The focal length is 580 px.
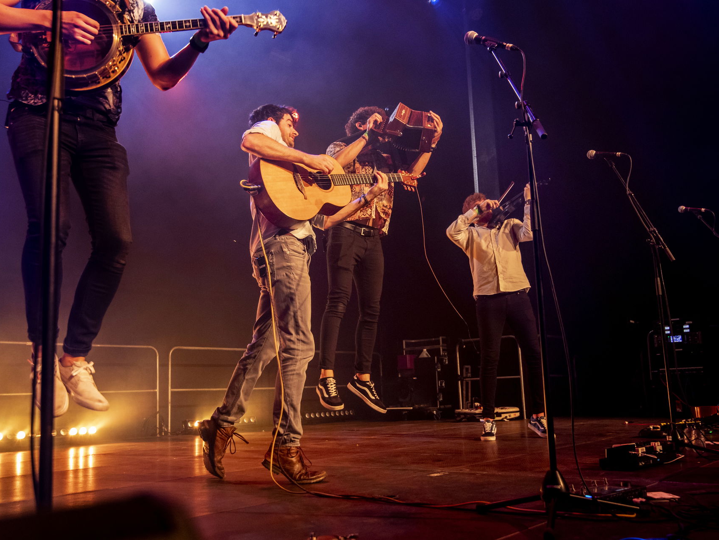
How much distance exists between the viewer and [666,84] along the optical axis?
7662mm

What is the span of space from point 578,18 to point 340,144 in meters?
5.43

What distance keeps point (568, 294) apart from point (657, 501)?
6.92 meters

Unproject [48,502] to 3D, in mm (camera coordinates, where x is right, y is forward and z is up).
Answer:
(-620, 1166, -463)

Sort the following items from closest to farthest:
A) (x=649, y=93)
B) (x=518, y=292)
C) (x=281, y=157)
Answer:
(x=281, y=157)
(x=518, y=292)
(x=649, y=93)

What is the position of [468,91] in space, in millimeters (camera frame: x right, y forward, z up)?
(1709, 9149, 2792)

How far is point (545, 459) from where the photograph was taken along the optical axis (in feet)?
10.4

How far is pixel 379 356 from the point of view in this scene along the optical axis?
9.51 m

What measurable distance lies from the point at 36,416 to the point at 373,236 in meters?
3.50

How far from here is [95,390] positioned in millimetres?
1957

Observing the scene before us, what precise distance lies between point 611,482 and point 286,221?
1.81 m

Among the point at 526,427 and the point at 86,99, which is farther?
the point at 526,427

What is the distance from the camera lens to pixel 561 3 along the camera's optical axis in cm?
843

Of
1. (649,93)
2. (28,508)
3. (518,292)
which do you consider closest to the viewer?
(28,508)

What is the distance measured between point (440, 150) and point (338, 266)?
5.02m

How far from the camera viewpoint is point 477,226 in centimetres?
531

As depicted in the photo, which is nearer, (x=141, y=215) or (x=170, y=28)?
(x=170, y=28)

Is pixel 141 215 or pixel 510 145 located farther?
pixel 510 145

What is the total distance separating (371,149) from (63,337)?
4182 millimetres

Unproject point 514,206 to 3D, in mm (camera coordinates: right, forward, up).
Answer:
(1442, 5434, 588)

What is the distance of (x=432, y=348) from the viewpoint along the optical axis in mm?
8836

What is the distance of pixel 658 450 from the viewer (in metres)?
2.89

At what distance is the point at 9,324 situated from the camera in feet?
20.1
